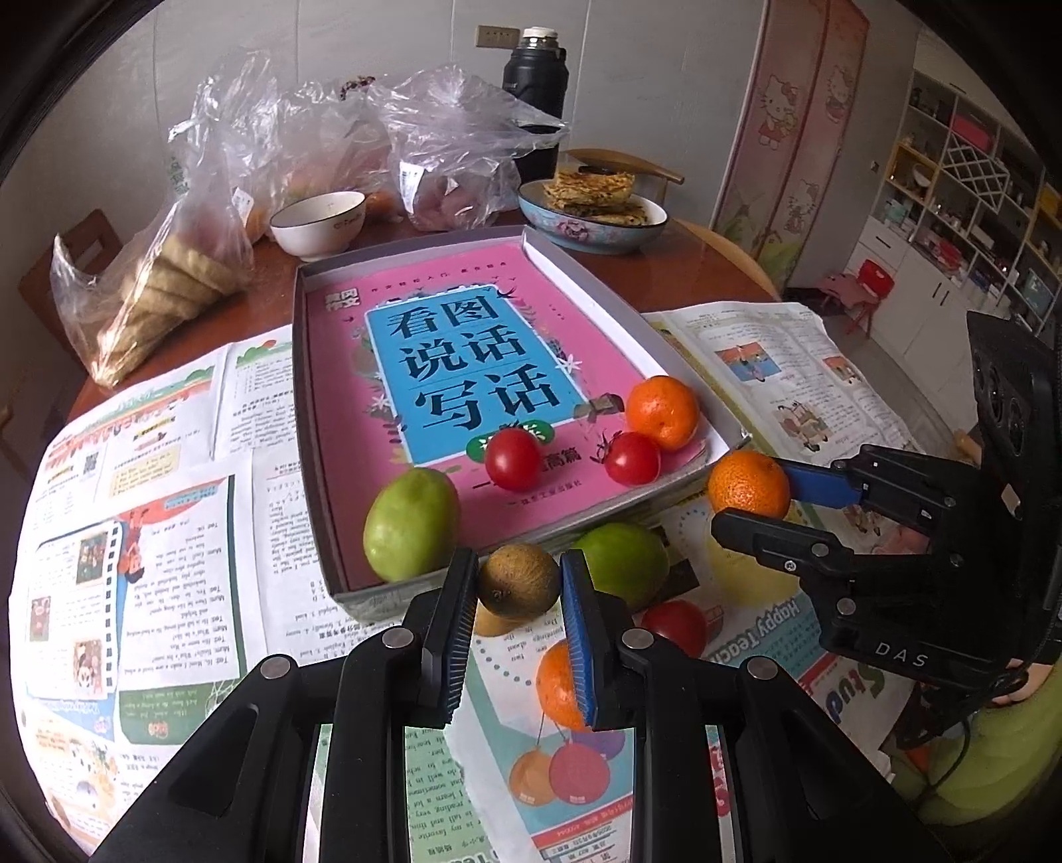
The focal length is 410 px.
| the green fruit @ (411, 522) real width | 38 millimetres |
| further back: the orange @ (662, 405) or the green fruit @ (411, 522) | the orange |
